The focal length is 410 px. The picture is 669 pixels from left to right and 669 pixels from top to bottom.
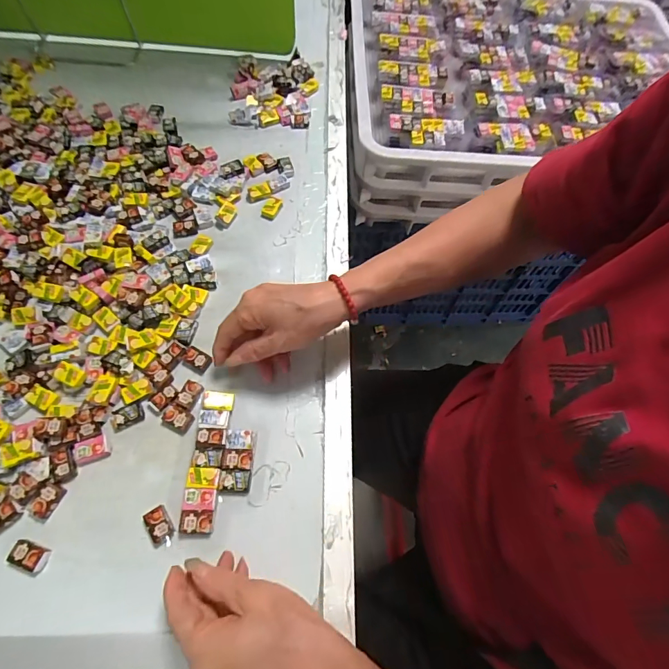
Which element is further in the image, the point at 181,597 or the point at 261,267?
the point at 261,267

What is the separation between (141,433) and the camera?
365 mm

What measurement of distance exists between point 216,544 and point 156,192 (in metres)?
0.384

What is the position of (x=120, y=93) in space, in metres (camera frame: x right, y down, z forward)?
(-0.296, -0.332, 0.563)

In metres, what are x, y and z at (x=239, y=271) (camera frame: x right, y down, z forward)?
(-0.103, -0.069, 0.442)

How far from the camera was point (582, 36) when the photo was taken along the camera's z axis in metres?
0.813

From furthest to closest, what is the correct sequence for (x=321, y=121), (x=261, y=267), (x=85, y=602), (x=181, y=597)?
(x=321, y=121) → (x=261, y=267) → (x=85, y=602) → (x=181, y=597)

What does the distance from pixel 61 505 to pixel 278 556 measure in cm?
18.6

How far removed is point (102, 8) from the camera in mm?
587

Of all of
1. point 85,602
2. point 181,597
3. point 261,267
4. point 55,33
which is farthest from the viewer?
point 55,33

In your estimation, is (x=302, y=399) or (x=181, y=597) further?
(x=302, y=399)

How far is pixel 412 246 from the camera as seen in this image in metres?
0.356

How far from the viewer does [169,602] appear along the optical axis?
276 mm

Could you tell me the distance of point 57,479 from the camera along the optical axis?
1.119 ft

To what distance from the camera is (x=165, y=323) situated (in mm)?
404

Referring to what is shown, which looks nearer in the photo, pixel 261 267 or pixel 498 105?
pixel 261 267

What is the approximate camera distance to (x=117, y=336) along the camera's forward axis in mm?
396

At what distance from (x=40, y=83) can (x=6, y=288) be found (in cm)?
35.1

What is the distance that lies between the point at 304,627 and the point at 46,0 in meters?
0.829

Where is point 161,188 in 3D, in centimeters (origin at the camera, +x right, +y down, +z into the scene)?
(-20.3, -17.2, 47.8)

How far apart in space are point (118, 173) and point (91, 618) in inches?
17.81

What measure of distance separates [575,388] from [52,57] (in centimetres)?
80.1

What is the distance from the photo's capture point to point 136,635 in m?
0.301
